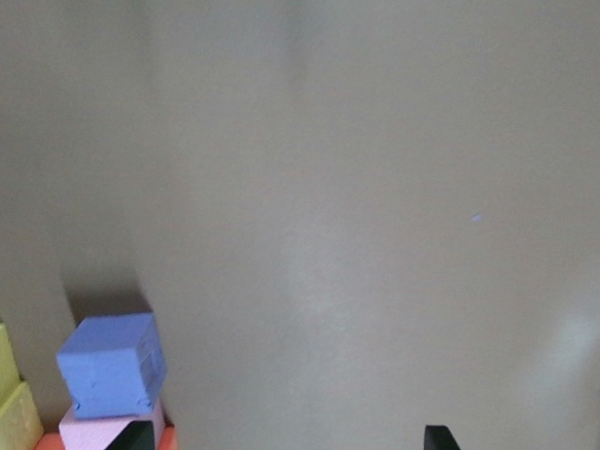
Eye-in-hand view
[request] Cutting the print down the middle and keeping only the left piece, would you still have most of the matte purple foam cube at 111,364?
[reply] yes
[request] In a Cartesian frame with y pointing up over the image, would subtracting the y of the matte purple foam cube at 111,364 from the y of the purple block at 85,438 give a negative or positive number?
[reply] negative
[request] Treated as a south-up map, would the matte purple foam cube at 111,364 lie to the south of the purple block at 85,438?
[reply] yes
